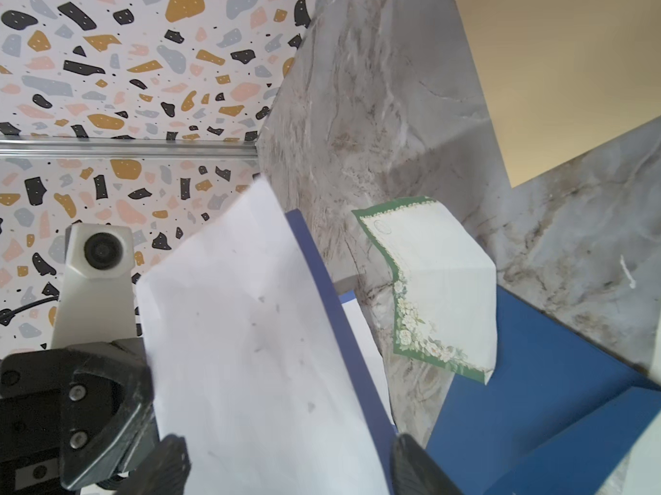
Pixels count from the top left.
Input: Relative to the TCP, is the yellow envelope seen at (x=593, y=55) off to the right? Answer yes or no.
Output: yes
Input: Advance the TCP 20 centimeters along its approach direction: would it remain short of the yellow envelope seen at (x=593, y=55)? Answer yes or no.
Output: no
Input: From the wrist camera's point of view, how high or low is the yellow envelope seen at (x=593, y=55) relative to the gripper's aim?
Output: up: 10.6 centimeters
